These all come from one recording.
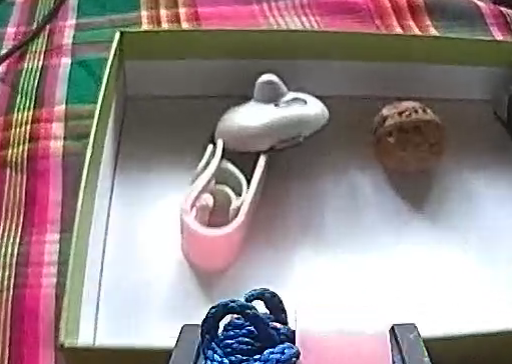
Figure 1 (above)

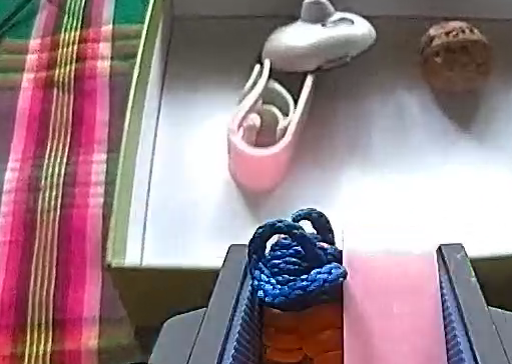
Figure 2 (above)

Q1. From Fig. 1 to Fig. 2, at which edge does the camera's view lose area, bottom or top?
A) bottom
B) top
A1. B

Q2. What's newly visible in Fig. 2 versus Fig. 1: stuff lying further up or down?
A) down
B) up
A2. A

